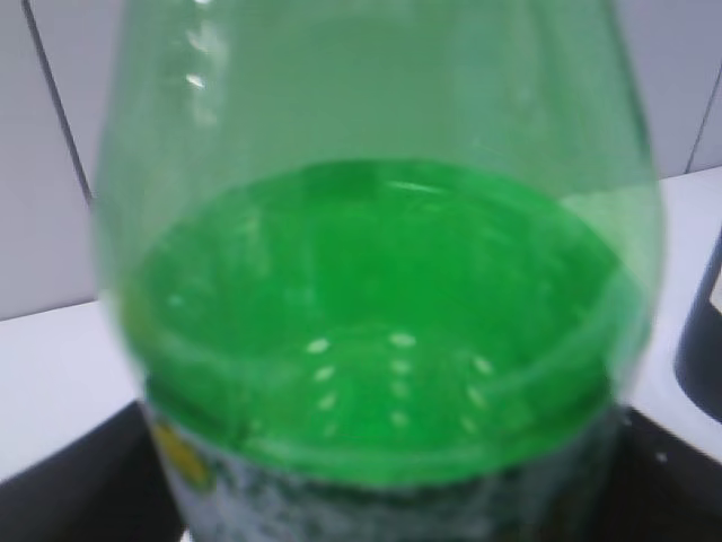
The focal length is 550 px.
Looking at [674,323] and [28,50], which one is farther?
[674,323]

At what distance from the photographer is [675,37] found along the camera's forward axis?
35.0cm

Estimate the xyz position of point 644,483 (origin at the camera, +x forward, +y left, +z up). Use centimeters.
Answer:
(7.9, -3.9, -3.2)

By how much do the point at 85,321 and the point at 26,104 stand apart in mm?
109

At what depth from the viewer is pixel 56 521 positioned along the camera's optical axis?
0.06 m

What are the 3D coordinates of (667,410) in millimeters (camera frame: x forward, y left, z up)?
(244, -132, -68)

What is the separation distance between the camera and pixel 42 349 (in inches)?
10.57

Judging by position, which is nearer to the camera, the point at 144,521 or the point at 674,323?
the point at 144,521

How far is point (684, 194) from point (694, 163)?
0.130 ft

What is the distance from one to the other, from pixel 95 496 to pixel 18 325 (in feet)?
0.83

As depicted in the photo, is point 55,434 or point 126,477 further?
point 55,434

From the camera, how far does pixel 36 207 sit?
26.9cm

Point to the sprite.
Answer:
(384, 283)

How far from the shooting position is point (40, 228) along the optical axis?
27.5 cm

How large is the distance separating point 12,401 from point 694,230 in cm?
39.3

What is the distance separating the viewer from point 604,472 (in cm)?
9.1

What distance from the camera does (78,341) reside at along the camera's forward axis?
274 mm

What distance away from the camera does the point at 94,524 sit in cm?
7.2
